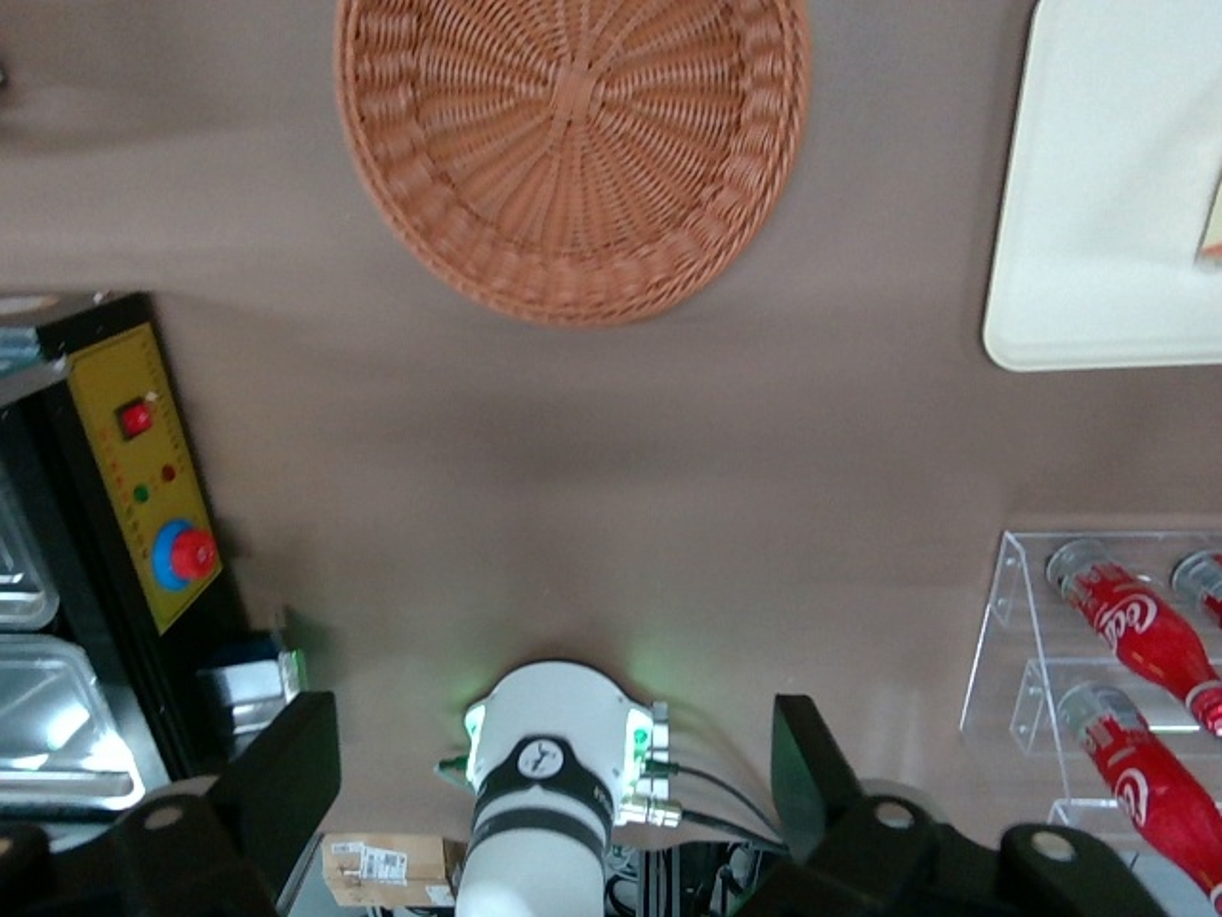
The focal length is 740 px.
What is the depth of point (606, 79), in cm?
48.9
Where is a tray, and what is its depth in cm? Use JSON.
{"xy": [1100, 190], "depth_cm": 51.2}
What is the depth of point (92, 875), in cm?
9.9
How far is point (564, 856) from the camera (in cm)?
54.0
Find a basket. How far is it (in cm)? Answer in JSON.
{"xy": [571, 144], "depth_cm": 50.8}
